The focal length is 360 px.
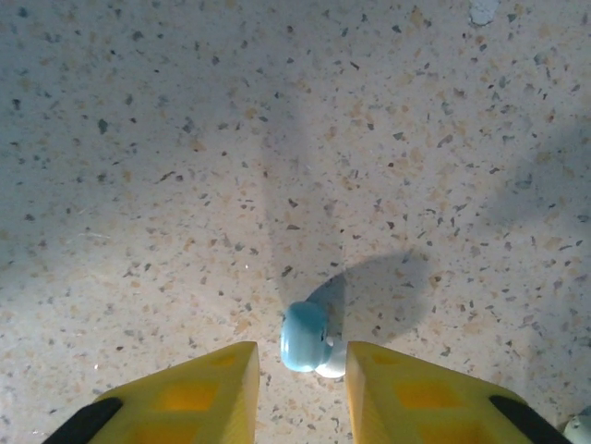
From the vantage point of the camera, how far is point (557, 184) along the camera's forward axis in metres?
0.107

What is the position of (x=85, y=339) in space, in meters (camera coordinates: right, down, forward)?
(-0.074, 0.039, 0.125)

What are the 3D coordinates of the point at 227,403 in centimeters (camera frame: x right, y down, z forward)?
(-1.2, 3.1, 6.2)

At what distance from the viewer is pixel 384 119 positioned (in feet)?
0.350

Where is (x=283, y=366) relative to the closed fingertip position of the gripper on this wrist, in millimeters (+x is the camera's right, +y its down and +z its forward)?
(-6, 13, 30)

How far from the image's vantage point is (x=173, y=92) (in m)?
0.109

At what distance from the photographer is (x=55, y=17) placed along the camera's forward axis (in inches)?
4.19

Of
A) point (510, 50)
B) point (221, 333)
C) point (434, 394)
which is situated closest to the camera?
point (434, 394)

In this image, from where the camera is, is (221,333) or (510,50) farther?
(221,333)

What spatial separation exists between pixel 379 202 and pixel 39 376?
0.134 m

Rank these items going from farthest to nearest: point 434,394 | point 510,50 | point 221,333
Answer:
point 221,333
point 510,50
point 434,394

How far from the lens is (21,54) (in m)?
0.109

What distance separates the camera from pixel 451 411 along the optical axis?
0.194 ft

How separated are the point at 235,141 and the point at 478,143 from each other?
0.073m

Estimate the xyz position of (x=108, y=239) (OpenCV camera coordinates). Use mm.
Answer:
(-62, 4, 118)

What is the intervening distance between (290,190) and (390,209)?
3.1 cm

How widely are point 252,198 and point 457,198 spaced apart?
0.063 meters

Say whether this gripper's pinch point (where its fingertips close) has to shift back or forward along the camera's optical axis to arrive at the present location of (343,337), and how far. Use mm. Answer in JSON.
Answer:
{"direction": "forward", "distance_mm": 26}

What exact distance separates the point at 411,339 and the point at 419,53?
8.8cm

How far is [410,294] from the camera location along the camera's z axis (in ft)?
0.379

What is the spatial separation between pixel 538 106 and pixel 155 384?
0.122m

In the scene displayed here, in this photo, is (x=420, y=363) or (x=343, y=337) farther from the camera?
(x=343, y=337)

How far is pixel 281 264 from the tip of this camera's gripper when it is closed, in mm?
33

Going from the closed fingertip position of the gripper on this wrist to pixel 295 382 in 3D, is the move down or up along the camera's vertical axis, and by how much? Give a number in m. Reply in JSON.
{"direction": "down", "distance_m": 0.019}

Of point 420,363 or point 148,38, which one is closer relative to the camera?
point 420,363

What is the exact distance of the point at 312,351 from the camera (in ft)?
0.355

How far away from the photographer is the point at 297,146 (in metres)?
0.109
